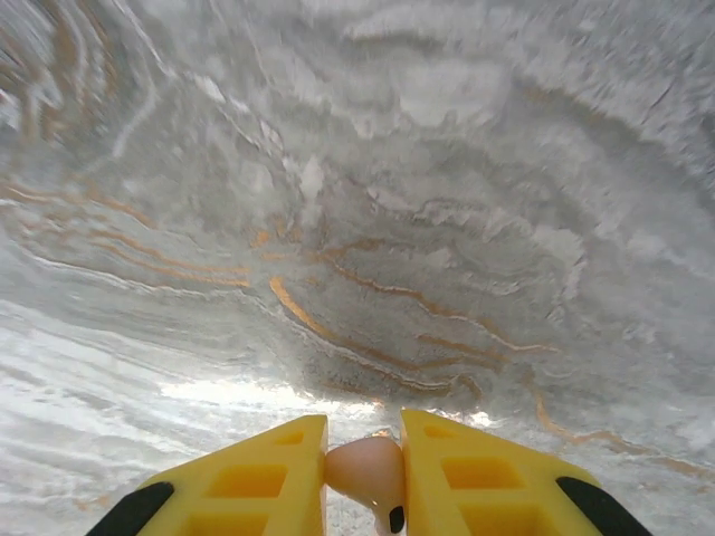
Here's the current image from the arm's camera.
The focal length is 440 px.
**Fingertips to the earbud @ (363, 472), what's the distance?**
9 millimetres.

